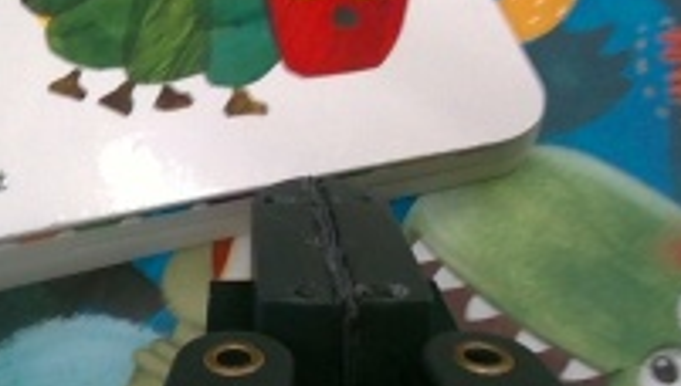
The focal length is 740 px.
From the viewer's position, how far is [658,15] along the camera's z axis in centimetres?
14.2

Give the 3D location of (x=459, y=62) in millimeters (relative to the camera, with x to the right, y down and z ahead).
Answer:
(19, -21, 122)

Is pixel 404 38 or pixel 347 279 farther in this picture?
pixel 404 38

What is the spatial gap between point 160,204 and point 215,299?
0.021 m

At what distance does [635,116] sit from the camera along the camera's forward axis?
0.130 metres

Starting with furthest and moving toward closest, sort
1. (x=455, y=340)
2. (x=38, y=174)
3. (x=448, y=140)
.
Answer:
(x=448, y=140)
(x=38, y=174)
(x=455, y=340)

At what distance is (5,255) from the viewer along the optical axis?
108mm

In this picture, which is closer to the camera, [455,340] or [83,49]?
[455,340]

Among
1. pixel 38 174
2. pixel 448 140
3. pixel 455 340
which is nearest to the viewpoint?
pixel 455 340

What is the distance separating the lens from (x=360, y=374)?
7.3cm

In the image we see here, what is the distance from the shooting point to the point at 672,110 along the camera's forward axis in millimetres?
130

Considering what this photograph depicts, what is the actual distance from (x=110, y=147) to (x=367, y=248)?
40mm

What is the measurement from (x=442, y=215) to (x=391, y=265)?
0.045 m

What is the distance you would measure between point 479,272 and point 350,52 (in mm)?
39

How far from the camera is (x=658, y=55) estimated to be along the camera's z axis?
137 millimetres

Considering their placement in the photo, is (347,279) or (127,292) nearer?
(347,279)

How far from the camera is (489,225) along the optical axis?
0.119m

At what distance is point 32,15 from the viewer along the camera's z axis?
120 mm

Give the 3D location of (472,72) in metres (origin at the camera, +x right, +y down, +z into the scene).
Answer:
(0.021, -0.019, 0.122)

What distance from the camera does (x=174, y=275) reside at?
0.378 ft

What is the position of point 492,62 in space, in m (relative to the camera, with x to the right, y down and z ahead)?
(0.024, -0.021, 0.124)
